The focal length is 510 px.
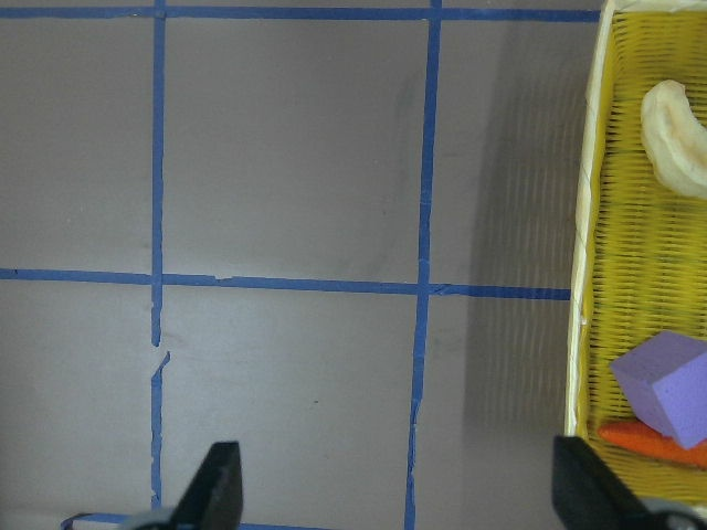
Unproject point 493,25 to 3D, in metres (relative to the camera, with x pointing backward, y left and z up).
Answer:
(-0.433, -0.117, 0.204)

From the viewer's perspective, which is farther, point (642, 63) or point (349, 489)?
point (349, 489)

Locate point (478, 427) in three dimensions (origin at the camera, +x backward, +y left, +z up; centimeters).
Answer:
(-46.7, -11.3, -14.7)

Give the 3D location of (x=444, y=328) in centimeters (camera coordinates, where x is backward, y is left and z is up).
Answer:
(-46.1, -8.1, -5.5)

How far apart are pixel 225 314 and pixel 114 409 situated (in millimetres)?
145

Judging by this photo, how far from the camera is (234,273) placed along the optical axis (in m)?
0.47

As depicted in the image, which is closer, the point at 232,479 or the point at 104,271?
the point at 232,479

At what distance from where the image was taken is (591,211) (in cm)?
38.8

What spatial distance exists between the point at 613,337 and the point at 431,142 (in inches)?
9.04

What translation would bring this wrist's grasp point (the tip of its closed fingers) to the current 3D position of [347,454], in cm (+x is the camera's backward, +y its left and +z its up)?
(-31.7, 1.9, -11.7)

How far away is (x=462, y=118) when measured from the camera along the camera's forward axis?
1.451ft

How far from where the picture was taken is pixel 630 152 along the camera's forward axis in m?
0.43

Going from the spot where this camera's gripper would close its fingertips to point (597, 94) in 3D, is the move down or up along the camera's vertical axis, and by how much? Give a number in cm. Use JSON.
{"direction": "up", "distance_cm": 18.3}

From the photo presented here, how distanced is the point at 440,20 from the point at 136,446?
47.8 cm

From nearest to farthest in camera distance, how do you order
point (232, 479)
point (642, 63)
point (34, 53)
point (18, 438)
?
1. point (232, 479)
2. point (642, 63)
3. point (34, 53)
4. point (18, 438)

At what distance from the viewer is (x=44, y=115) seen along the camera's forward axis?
1.523ft

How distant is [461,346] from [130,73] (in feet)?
1.26

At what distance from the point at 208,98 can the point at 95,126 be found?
10.7 centimetres

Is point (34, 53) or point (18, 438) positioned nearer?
point (34, 53)

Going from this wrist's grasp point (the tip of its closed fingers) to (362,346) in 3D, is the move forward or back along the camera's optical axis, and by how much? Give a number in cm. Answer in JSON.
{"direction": "forward", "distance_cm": 30.6}

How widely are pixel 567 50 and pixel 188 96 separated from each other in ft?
1.08

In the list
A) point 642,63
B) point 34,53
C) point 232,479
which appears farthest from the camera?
point 34,53

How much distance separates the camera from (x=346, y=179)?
45.3cm

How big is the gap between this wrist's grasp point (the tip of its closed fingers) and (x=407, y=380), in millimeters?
312

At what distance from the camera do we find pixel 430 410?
46.8 centimetres

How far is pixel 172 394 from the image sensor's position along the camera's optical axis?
1.582 ft

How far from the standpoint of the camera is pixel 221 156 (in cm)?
45.8
